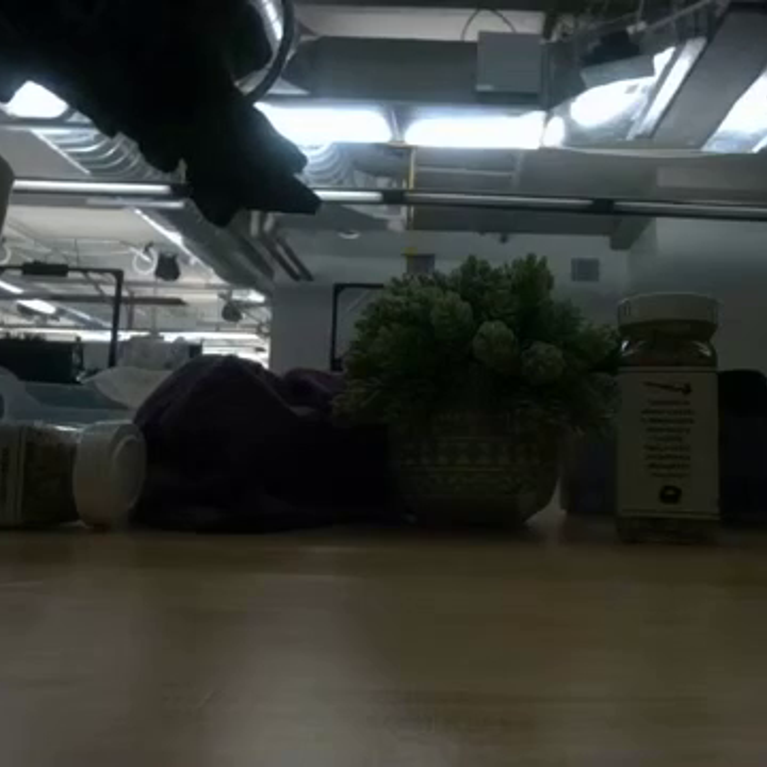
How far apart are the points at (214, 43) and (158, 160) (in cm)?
9.1
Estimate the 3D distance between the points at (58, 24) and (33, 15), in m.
0.016
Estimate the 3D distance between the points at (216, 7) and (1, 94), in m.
0.149
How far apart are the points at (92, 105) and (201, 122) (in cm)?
8.3
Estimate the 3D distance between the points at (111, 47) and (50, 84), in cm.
12.4
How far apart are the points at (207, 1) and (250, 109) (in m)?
0.087
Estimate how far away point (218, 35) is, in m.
0.414
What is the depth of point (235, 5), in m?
0.409
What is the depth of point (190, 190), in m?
0.467
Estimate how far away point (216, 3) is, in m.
0.409
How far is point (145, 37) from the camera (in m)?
0.343
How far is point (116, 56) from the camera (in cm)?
32.5
